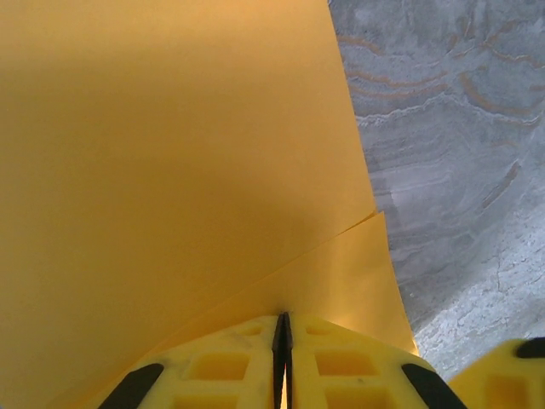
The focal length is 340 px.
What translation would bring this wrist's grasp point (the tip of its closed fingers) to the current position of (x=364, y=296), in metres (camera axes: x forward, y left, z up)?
(0.013, -0.027, 0.006)

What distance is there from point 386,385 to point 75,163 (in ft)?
0.223

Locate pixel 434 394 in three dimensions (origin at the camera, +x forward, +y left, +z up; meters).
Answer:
(0.053, -0.025, -0.030)

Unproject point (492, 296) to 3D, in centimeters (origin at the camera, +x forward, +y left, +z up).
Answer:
(14.4, -9.4, -4.0)

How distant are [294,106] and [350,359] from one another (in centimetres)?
5.7

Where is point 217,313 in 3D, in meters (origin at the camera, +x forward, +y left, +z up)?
(0.082, 0.015, -0.027)

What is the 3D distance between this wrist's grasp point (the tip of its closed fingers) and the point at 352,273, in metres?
0.027

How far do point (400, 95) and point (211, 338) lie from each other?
0.081 m

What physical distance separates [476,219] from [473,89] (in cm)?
4.8

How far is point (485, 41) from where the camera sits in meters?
0.105

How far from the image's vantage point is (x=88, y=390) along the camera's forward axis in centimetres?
7.3

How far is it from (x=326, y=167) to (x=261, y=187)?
19 millimetres

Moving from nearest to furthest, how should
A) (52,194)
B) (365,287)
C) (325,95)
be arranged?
(52,194) < (325,95) < (365,287)

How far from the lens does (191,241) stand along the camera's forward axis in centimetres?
7.5

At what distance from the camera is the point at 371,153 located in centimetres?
9.4

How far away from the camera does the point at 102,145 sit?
2.50 inches

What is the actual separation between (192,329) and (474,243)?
4.30 inches

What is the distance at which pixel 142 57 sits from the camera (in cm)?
6.3

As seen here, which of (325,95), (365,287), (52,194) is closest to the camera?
(52,194)

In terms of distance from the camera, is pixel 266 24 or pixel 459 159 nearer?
pixel 266 24

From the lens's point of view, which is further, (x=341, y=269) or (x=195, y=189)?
(x=341, y=269)

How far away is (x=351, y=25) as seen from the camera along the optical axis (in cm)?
8.2

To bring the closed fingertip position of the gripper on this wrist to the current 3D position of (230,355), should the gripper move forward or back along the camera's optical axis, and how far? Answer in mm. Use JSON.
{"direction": "back", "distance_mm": 24}

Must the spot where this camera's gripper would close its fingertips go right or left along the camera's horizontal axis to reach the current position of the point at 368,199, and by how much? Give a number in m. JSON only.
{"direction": "right", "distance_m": 0.025}

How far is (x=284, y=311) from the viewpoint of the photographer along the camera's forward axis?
0.304 ft

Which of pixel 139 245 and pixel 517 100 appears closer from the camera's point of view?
pixel 139 245

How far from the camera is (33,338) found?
0.064 metres
